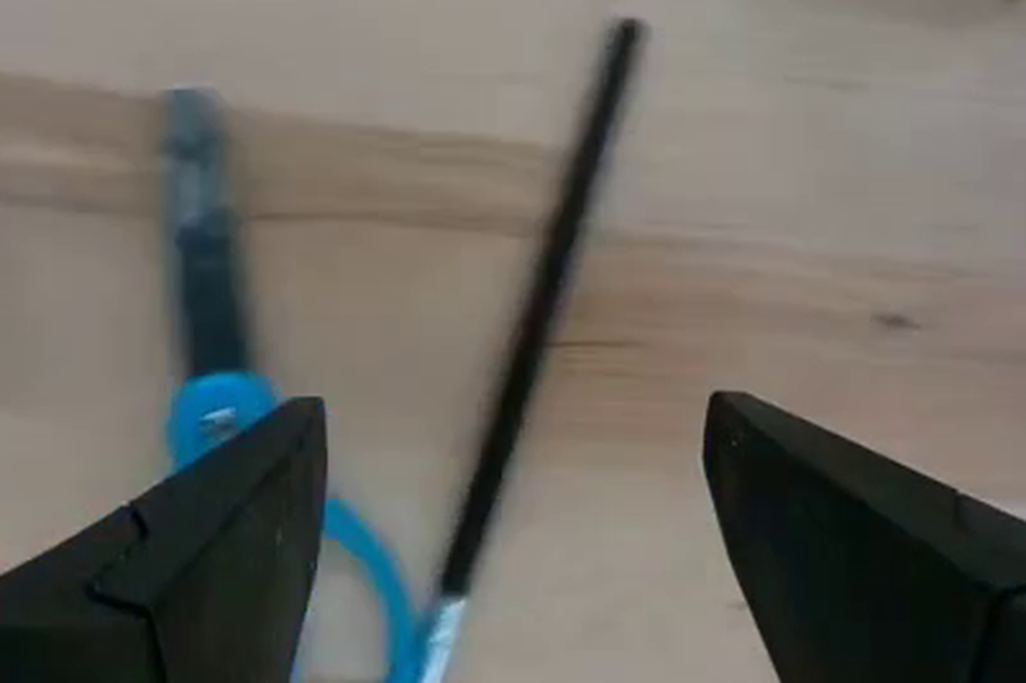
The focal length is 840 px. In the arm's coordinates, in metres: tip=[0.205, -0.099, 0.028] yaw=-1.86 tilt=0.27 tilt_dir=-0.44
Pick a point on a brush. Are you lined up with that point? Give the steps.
Brush: pixel (536, 331)
Going straight down, the gripper lands at: (505, 377)
Gap right in the image: about 0.006 m
Gap up in the image: about 0.009 m
Image right, in the arm's axes = (cos(yaw), sin(yaw)) = (cos(-1.86), sin(-1.86)) = (-0.285, -0.958)
Image up, in the arm's axes = (-sin(yaw), cos(yaw)) = (0.958, -0.285)
Move = gap right * image right + gap up * image up = 0.006 * (-0.285, -0.958) + 0.009 * (0.958, -0.285) = (0.007, -0.008) m
Goal = tip + move = (0.205, -0.099) + (0.007, -0.008) = (0.212, -0.107) m
Distance to move = sqrt(0.007^2 + (-0.008)^2) = 0.011 m
Lined up (within 0.02 m)? 0.011 < 0.02, so yes
